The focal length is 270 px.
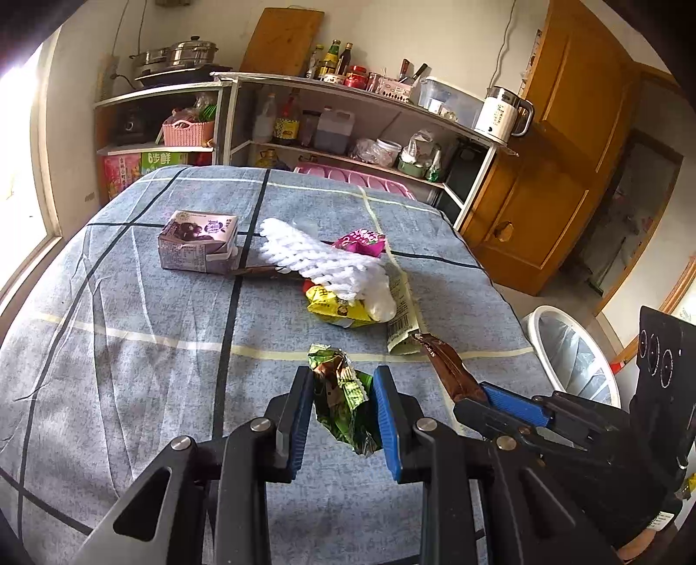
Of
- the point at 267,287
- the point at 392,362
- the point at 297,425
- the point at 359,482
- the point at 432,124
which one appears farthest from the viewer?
the point at 432,124

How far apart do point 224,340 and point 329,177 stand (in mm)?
1030

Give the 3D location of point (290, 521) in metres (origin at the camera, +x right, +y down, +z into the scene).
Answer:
(-0.030, 0.119, 0.108)

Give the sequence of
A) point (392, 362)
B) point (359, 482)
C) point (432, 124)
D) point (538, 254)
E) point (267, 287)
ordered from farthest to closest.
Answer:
1. point (538, 254)
2. point (432, 124)
3. point (267, 287)
4. point (392, 362)
5. point (359, 482)

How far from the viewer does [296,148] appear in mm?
1066

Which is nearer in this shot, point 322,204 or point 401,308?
point 401,308

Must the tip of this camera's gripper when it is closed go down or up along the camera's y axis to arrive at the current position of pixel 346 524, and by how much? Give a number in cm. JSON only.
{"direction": "down", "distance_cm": 9.0}

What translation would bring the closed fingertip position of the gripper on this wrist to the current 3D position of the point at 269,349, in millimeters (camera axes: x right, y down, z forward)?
(-55, -1, 60)

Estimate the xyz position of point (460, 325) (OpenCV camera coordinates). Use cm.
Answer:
(11.9, 2.3, 26.0)

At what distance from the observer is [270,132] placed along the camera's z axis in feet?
3.33

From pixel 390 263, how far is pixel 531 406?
221 millimetres

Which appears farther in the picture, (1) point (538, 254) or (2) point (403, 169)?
(1) point (538, 254)

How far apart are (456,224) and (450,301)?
0.92 metres

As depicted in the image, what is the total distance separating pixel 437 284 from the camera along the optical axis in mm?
301

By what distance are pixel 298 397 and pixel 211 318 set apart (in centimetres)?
13.4

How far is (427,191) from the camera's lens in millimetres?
1340

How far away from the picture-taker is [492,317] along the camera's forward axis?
0.29 meters

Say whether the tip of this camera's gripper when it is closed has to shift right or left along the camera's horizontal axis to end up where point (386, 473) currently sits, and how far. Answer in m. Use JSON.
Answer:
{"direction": "right", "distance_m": 0.026}

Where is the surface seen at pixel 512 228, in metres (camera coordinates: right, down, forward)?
(0.887, -0.400, 1.181)

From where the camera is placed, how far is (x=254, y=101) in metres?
0.91

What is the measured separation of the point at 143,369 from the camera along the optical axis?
5.67 inches

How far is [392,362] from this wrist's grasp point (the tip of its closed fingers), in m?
0.09

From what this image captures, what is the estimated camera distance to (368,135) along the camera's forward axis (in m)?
1.16

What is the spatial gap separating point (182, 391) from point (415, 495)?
16.4 centimetres

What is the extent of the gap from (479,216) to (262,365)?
1315mm

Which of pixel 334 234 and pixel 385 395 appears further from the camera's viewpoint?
pixel 334 234

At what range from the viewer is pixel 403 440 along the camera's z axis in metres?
0.07
